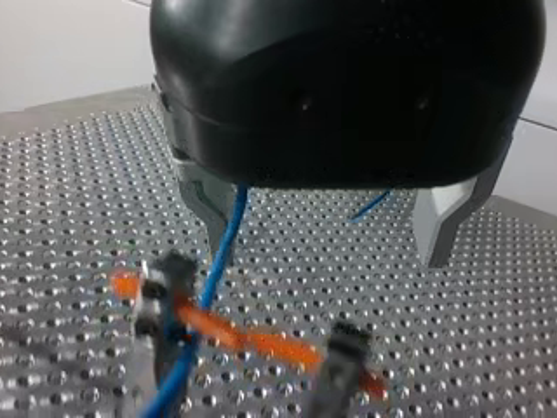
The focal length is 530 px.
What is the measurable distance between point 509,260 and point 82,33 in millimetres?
1237

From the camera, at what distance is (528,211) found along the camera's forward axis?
0.65 metres

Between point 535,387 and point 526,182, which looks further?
point 526,182

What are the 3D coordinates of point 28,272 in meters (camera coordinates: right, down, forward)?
(-0.155, 0.040, 0.332)

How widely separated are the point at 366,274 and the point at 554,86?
3.185 ft

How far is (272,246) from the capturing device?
428 mm

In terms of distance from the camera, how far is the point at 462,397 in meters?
0.32

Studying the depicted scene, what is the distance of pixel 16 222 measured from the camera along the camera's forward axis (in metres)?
0.38

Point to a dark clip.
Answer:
(166, 293)

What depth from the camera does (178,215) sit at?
44.3 centimetres

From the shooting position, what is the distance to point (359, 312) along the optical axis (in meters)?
0.37

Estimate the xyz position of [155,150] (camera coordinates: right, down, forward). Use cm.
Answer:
(-12.7, -6.0, 55.4)

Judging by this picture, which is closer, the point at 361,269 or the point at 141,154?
the point at 361,269

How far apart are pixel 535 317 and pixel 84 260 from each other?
13.58 inches

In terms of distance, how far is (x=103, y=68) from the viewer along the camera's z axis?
139.3 cm

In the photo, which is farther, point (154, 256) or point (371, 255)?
point (371, 255)

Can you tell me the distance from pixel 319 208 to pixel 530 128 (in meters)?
0.68

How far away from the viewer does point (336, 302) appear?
0.38 meters
